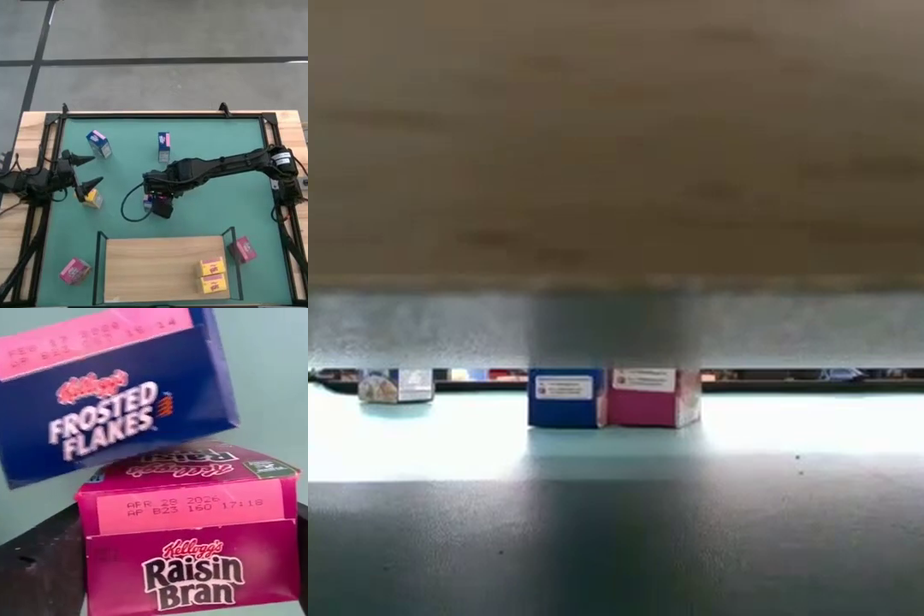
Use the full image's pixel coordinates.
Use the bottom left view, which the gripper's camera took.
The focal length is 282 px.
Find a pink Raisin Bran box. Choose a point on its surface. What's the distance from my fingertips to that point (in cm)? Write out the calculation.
Where the fingertips would meet: pixel (194, 510), depth ≈ 10.9 cm
Pink Raisin Bran box: pixel (192, 535), depth ≈ 8.0 cm
Forward = object depth − fingertip depth = 8.0 − 10.9 = -2.9 cm
Right of the fingertips ≈ -0.3 cm
Down from the fingertips ≈ 0.2 cm
Distance = √(forward² + right² + down²) = √((-2.9)² + (-0.3)² + 0.2²) = 2.9 cm
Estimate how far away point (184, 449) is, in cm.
14.0
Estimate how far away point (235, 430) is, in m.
0.21
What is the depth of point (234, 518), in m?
0.08
